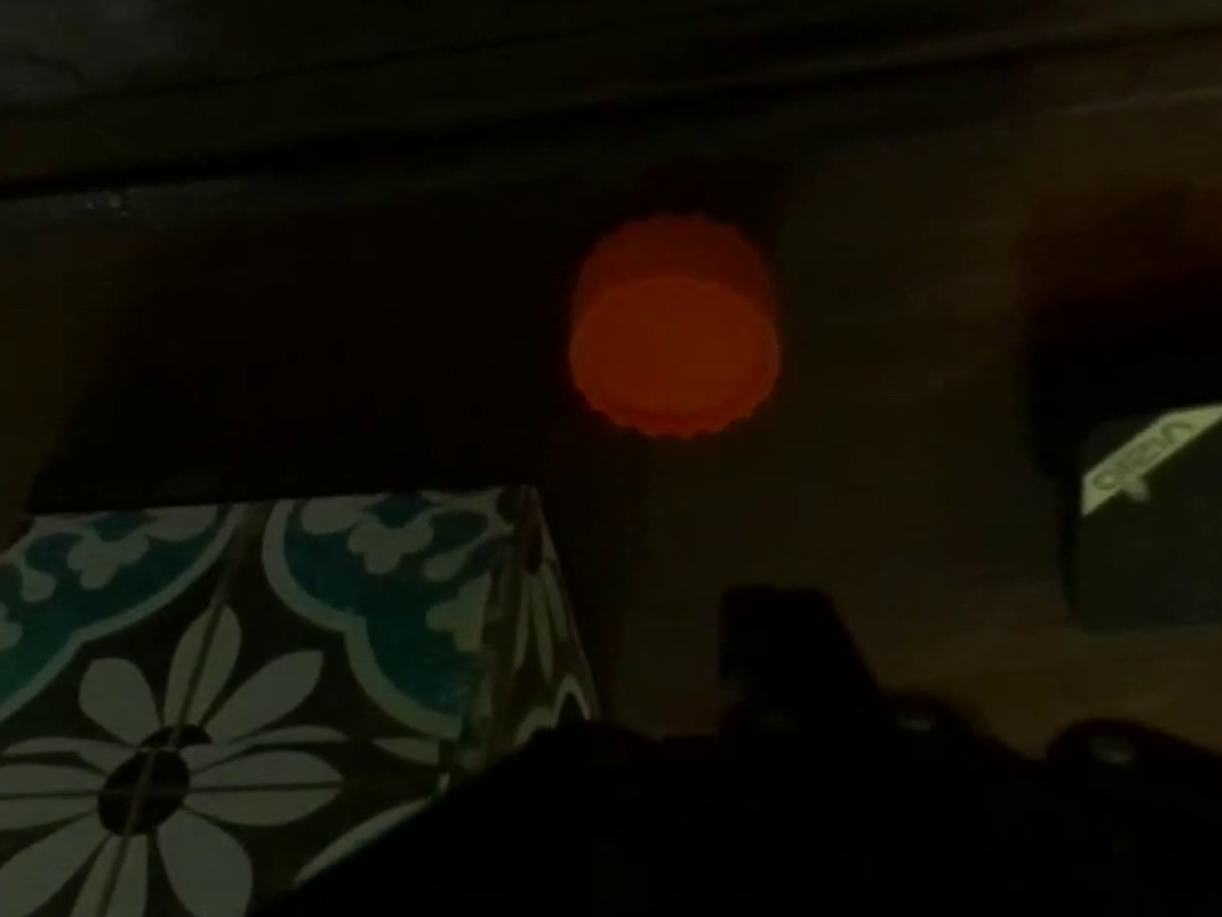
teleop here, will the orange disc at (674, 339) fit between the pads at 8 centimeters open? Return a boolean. true
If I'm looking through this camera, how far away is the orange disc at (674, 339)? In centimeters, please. 18.1 centimeters
